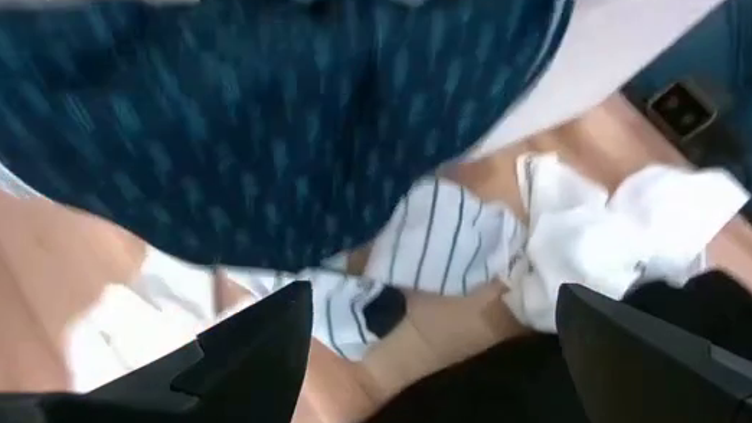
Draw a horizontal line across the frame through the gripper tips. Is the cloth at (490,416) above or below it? below
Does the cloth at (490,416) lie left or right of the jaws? right
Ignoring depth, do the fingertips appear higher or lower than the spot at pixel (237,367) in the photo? higher
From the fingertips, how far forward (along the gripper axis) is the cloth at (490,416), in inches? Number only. 4.3
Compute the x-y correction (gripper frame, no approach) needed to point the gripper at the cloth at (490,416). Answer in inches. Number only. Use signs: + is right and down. 1.7, 5.4
